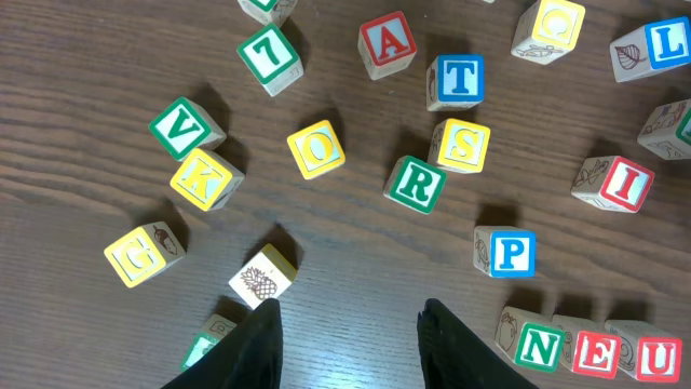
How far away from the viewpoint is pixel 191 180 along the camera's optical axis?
0.221 meters

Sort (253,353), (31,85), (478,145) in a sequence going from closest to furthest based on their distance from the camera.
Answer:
1. (253,353)
2. (478,145)
3. (31,85)

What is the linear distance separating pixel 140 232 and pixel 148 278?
35 millimetres

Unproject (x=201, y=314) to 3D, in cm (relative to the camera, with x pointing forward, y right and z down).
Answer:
(25.5, -10.7, 8.8)

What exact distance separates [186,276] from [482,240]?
0.696 ft

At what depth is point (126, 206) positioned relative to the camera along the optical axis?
0.822 ft

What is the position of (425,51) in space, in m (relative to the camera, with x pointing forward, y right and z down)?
(0.253, 0.056, -0.104)

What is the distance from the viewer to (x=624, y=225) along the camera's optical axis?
261 mm

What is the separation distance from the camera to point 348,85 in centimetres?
25.2

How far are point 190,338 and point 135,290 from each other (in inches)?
2.10

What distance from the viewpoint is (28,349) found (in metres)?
0.252

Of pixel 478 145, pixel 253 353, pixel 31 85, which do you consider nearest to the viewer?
pixel 253 353

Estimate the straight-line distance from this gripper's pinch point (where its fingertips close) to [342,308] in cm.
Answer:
17.0

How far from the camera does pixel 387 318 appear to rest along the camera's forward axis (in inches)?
10.18

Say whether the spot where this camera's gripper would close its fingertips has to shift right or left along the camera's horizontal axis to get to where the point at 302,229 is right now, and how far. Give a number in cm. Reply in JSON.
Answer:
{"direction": "left", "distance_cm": 3.2}

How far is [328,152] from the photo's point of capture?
0.732 ft

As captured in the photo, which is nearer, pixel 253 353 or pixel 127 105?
pixel 253 353

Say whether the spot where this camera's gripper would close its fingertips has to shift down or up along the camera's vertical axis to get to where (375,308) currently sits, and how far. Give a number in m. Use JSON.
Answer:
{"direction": "down", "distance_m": 0.050}

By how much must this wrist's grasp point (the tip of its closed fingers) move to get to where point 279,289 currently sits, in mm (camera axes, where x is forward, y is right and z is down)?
(130, -43, 27)

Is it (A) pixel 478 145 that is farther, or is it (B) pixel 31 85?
(B) pixel 31 85

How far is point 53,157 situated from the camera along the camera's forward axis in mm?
248

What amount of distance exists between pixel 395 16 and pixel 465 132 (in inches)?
3.38

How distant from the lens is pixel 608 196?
0.753 feet

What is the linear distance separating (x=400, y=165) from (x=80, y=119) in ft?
0.750

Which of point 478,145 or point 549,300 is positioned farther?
point 549,300

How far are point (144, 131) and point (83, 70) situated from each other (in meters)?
0.060

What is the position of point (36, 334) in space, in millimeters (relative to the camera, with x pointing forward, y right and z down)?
(252, -226, 101)
